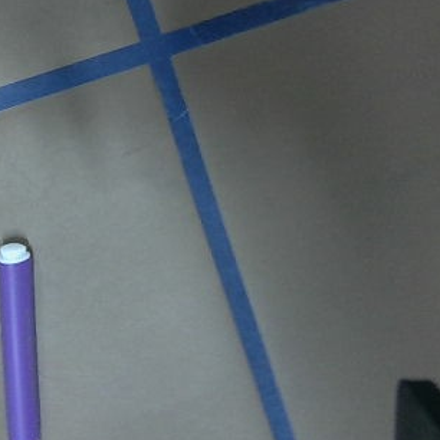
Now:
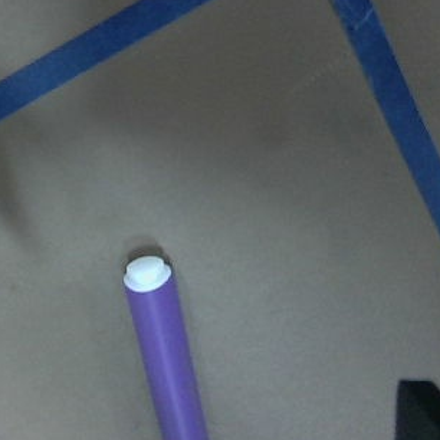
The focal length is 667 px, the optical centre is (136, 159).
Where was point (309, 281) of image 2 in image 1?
[123, 283]
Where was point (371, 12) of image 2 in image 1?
[186, 112]
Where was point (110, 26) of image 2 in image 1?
[19, 86]
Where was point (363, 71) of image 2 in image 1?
[176, 148]
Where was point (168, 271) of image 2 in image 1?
[28, 254]
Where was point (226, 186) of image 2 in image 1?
[77, 206]
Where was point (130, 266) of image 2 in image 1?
[2, 247]
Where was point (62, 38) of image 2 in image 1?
out of view
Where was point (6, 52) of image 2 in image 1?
out of view
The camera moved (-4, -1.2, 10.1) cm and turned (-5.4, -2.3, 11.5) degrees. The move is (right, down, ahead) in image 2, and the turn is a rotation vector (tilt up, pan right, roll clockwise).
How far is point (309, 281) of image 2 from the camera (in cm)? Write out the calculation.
Match in image 1: (123, 283)
Lens distortion: small
Corrected for the turn = (123, 283) rotated by (5.4, 2.3, -11.5) degrees = (168, 217)
Disparity in x = 168 - 309 = -141 px
Pixels from centre = 168 - 136 = 32 px
Depth = (focal length * move right - pixels from centre * move ahead) / disparity = (667 * (-4) - 32 * 10.1) / (-141) = (-2668 - 323.2) / (-141) = -2991.2 / (-141) = 21.2 cm
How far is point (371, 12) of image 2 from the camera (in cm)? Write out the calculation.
Match in image 1: (186, 112)
Lens distortion: small
Corrected for the turn = (186, 112) rotated by (5.4, 2.3, -11.5) degrees = (197, 36)
Disparity in x = 197 - 371 = -174 px
Pixels from centre = 197 - 136 = 61 px
Depth = (focal length * move right - pixels from centre * move ahead) / disparity = (667 * (-4) - 61 * 10.1) / (-174) = (-2668 - 616.1) / (-174) = -3284.1 / (-174) = 18.9 cm
